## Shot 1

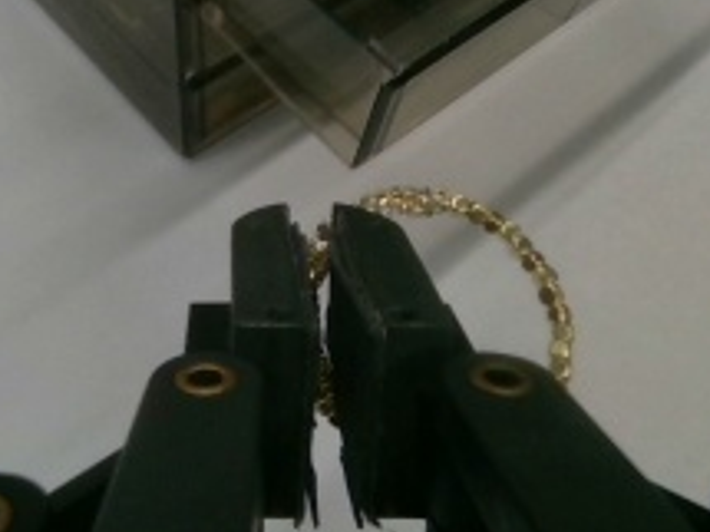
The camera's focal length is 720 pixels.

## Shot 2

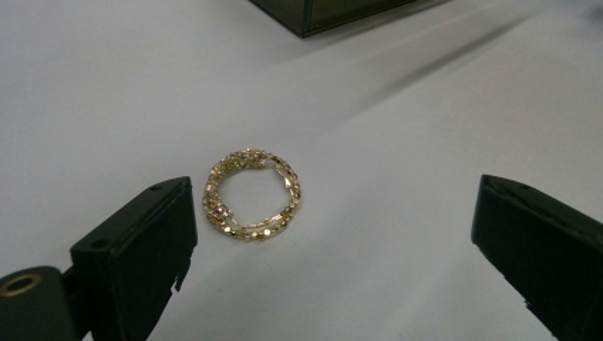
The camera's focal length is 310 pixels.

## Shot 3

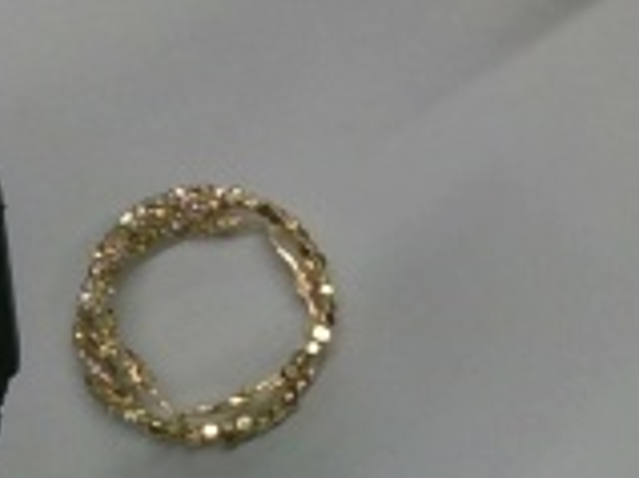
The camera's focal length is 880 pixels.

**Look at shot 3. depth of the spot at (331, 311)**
It's about 0.163 m away.

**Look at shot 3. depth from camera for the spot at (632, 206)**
About 0.182 m.

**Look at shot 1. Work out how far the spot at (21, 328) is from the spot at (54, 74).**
About 0.102 m apart.

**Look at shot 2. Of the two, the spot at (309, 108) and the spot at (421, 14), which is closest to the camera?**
Looks like the spot at (309, 108).

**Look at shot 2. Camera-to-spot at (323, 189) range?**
About 0.159 m from the camera.

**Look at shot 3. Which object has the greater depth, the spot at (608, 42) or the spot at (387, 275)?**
It's the spot at (608, 42).

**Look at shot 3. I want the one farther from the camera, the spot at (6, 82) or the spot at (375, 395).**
The spot at (6, 82) lies farther out.

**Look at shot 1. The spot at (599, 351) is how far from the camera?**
0.237 m or so.

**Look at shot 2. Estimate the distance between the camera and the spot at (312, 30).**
It's roughly 0.246 m from the lens.

